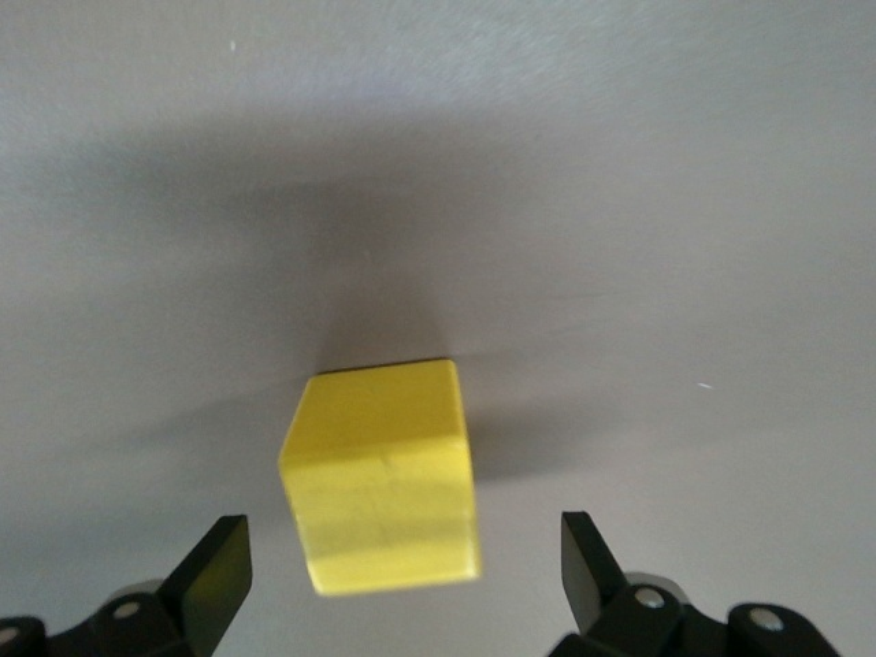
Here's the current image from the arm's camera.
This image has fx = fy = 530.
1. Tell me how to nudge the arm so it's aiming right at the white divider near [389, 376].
No white divider in view.
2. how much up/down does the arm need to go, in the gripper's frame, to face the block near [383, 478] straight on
Up: 1.0 in.
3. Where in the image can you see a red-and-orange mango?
Red-and-orange mango not found.
